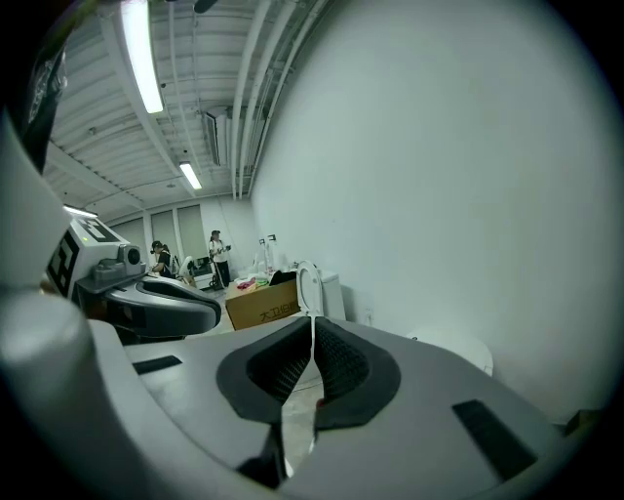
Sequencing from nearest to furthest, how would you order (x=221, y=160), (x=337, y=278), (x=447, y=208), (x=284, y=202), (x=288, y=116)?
(x=447, y=208) → (x=337, y=278) → (x=288, y=116) → (x=284, y=202) → (x=221, y=160)

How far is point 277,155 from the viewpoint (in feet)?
5.917

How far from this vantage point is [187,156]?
85.81 inches

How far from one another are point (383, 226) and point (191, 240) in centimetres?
531.2

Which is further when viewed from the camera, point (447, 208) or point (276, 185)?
point (276, 185)

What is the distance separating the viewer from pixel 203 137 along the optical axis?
6.125 ft

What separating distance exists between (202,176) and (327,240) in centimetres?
391.0

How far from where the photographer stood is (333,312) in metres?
0.983

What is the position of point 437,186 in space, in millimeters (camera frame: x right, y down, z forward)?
(485, -247, 456)

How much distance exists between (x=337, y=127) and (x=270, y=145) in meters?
1.597

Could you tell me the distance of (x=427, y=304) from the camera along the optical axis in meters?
0.582

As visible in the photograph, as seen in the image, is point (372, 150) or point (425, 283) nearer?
point (425, 283)

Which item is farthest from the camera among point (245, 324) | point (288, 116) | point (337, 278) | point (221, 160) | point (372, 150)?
point (221, 160)

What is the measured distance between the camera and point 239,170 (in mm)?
2856

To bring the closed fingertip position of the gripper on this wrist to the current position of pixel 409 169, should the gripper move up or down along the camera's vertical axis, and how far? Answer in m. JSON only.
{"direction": "up", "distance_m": 0.401}

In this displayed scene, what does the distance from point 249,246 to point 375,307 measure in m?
4.448

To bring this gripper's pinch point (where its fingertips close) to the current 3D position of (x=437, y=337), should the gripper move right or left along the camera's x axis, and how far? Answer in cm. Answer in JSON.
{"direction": "right", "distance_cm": 53.9}

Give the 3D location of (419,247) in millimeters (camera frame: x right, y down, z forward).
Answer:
(476, -7, 583)

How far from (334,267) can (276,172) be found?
160.3 centimetres

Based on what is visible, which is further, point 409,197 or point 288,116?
point 288,116

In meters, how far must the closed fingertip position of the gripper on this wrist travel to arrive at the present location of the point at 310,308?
1.090

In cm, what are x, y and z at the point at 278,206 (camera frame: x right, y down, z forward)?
(-52.9, -64.1, 215.7)

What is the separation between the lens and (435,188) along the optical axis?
0.466 m

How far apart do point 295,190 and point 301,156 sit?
0.365 meters

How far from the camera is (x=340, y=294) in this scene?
100.4cm

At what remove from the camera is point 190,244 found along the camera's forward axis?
392.1cm

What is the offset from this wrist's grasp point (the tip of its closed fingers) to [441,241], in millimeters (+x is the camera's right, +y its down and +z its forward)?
(525, -83, 386)
